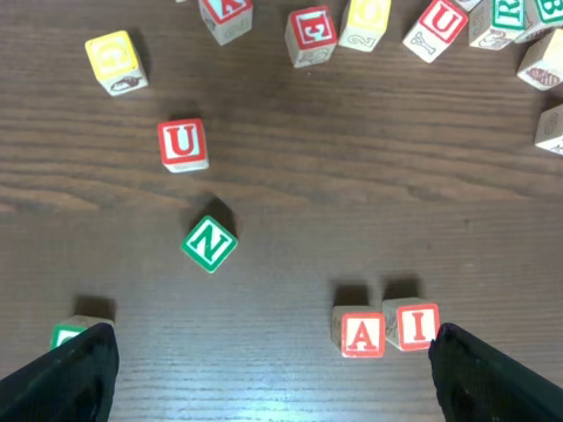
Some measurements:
Direction to move the gripper sideways, away from the cube at (554, 58): left.
Relative to the cube at (554, 58), the yellow block at (110, 52) is on the left in the image.
